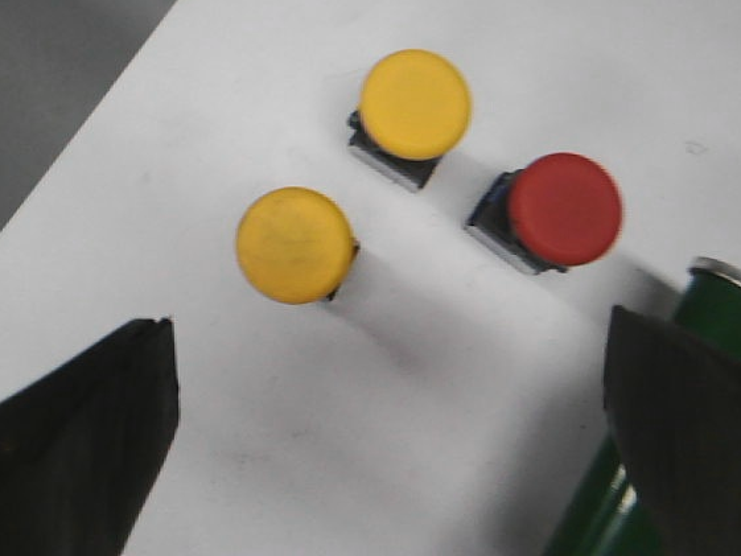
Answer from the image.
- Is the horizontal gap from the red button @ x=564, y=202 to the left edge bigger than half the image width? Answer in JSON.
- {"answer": "yes"}
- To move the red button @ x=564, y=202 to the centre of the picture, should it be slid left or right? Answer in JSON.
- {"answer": "left"}
